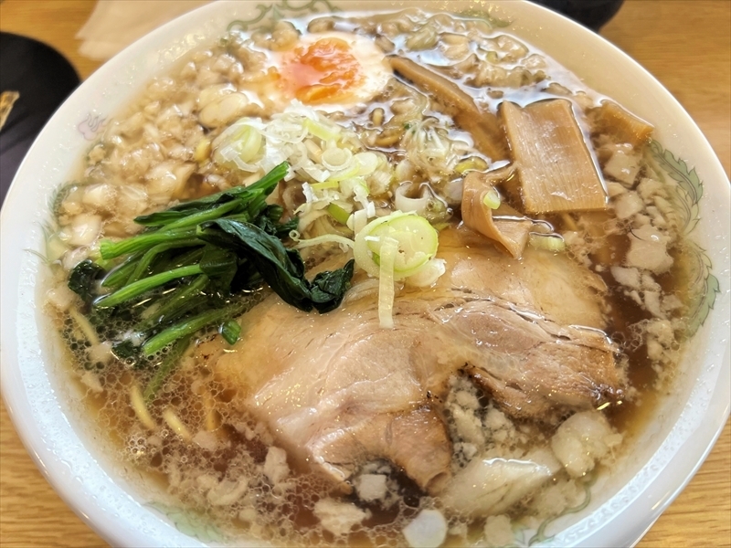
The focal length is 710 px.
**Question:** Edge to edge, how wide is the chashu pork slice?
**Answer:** 68 mm

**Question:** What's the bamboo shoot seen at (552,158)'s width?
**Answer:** 24 mm

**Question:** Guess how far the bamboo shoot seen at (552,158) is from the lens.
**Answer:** 230 mm

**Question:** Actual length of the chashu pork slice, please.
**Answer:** 103 mm

